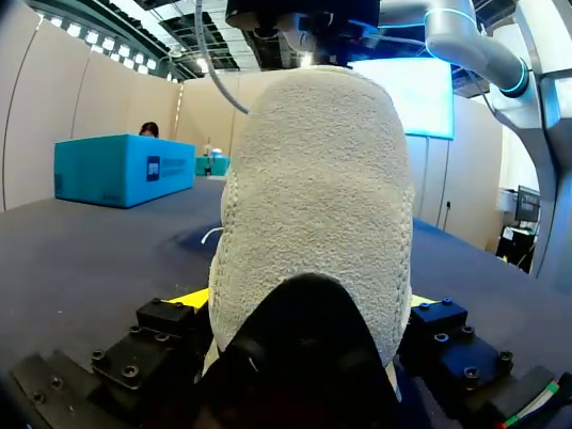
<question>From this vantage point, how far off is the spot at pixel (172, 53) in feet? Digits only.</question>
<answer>13.9</answer>
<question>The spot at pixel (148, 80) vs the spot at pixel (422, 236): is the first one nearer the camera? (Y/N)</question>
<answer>N.</answer>
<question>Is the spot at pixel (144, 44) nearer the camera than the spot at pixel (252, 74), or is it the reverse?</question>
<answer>spot at pixel (252, 74)</answer>
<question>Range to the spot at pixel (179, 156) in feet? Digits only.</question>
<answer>1.9</answer>
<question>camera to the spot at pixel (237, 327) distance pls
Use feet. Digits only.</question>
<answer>0.2</answer>
